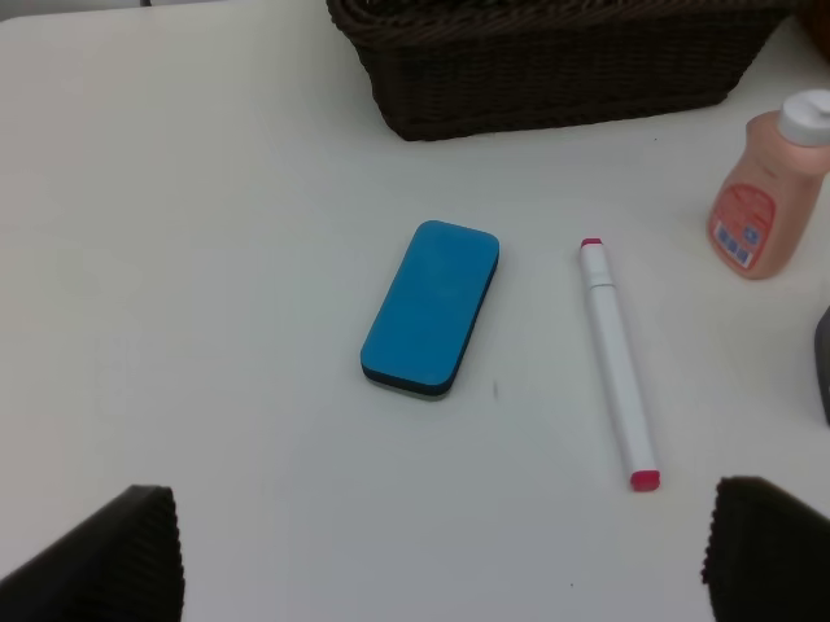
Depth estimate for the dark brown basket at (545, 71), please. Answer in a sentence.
Along the camera's viewing axis, the dark brown basket at (545, 71) is 46.7 cm out.
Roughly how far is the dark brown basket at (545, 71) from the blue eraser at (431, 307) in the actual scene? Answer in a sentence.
The vector from the dark brown basket at (545, 71) to the blue eraser at (431, 307) has a length of 16.4 cm.
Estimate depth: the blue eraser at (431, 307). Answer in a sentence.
Seen from the camera, the blue eraser at (431, 307) lies at a depth of 41.5 cm.
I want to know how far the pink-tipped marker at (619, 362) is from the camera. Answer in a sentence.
The distance between the lens and the pink-tipped marker at (619, 362) is 40.4 cm.
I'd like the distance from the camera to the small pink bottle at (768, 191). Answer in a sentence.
The small pink bottle at (768, 191) is at a depth of 39.1 cm.
